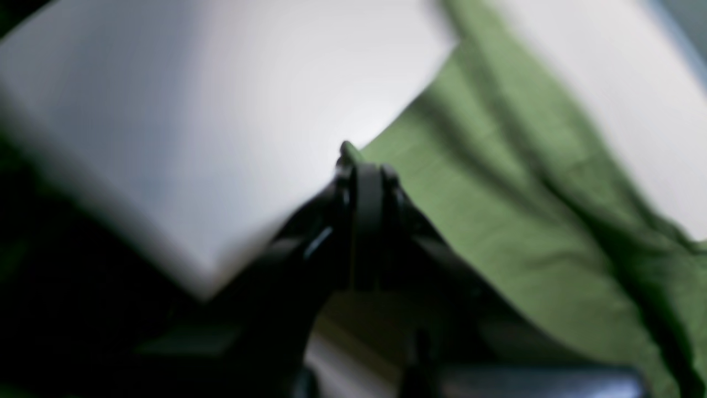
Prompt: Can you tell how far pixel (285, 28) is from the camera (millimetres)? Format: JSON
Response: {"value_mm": 249}

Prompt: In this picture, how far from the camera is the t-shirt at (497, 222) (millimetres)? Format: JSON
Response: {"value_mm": 250}

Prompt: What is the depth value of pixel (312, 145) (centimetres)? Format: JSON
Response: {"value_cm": 22.1}

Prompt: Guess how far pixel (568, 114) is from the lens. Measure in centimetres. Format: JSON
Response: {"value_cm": 31.9}

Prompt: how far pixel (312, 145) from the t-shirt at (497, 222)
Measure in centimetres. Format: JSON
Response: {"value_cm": 16.3}

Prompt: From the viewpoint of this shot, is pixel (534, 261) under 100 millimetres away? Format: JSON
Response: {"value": false}

